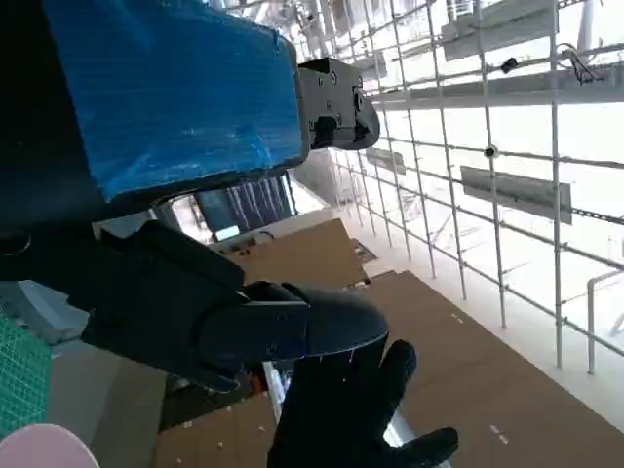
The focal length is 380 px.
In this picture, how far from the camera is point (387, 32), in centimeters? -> 389.9 cm.
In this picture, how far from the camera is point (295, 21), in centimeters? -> 466.8 cm.
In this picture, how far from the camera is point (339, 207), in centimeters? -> 571.2 cm.
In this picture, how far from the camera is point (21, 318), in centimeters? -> 103.0 cm.
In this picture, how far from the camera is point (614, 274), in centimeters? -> 247.8 cm.
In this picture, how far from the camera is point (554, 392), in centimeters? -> 222.4 cm.
